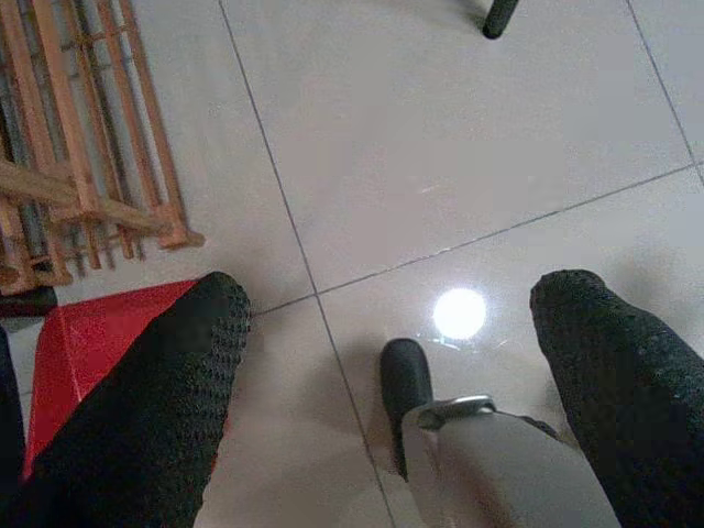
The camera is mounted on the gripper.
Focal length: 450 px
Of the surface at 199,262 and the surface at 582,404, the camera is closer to the surface at 582,404.
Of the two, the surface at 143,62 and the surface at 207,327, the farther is the surface at 143,62.
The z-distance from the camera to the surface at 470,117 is 64 cm.
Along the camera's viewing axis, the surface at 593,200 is 63 cm out.
